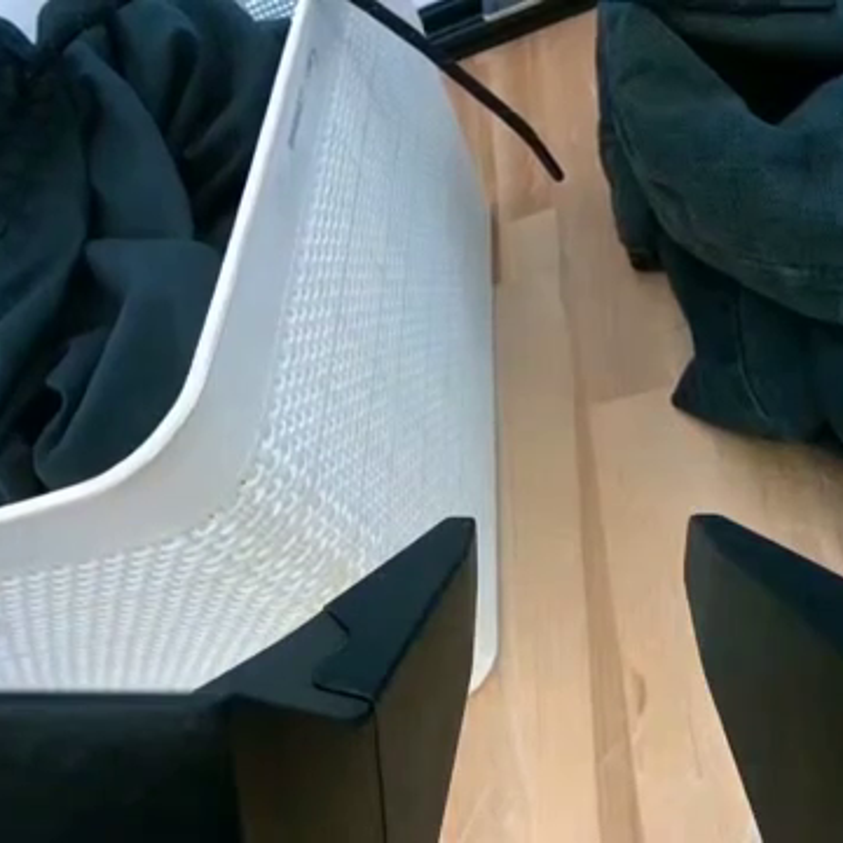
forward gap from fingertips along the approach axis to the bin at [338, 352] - 5.0 inches
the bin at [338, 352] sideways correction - 2.4 inches left
